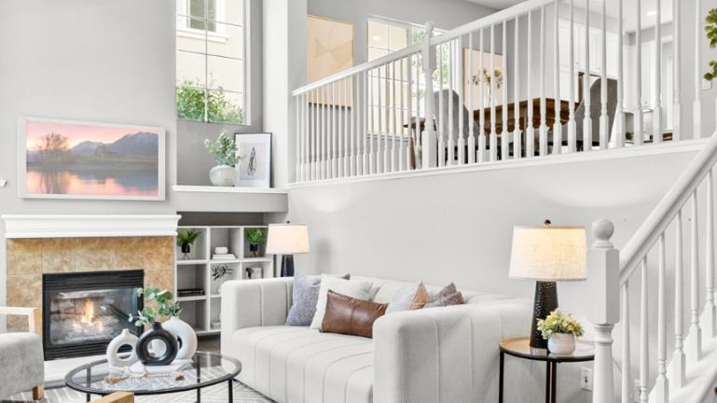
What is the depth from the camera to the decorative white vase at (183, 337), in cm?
342.8
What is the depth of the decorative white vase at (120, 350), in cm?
341.8
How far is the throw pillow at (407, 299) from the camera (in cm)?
380.1
